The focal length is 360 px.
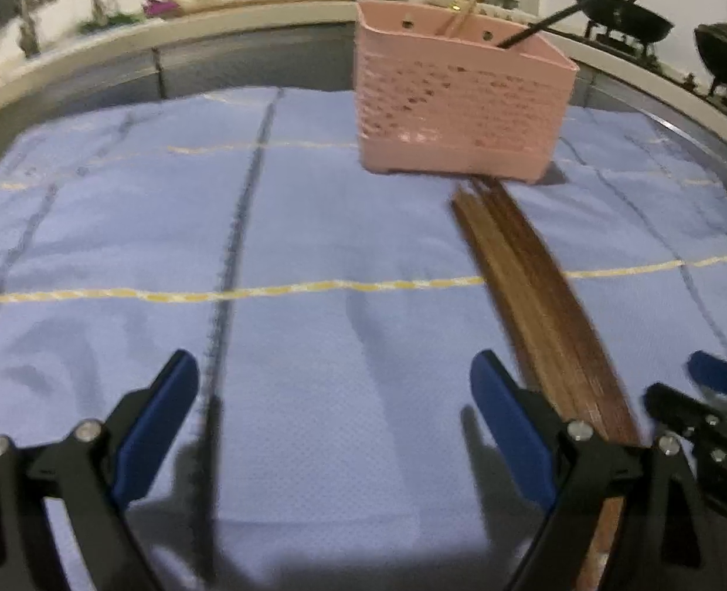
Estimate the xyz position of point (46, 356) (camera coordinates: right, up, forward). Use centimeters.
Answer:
(-15.2, -3.5, 12.4)

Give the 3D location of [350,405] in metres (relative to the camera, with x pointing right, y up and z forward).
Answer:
(-0.005, -0.043, 0.136)

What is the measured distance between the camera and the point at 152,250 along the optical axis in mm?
176

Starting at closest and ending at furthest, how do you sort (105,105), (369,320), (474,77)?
(369,320) < (474,77) < (105,105)

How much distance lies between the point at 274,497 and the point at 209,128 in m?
0.30

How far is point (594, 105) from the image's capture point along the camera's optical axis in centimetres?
58.0

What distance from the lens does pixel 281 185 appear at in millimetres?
227

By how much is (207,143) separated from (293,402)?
234 mm

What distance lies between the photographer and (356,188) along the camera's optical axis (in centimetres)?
23.3

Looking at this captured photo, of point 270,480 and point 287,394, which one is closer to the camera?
point 270,480

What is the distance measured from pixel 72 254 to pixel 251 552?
18.9 centimetres

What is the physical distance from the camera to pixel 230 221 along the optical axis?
0.20m

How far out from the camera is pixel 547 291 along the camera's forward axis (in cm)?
18.1

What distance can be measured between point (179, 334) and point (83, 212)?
0.456 ft

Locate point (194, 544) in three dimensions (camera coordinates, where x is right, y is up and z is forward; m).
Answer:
(-0.054, -0.087, 0.092)

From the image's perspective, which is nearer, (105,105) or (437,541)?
(437,541)

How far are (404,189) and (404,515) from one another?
195 millimetres

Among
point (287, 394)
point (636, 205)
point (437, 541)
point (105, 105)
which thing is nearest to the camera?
point (437, 541)

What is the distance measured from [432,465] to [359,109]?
22.9cm

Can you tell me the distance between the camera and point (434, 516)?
0.11m

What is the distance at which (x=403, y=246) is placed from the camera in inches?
7.80

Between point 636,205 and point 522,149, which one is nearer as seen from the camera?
point 522,149

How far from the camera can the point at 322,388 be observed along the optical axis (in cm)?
13.9
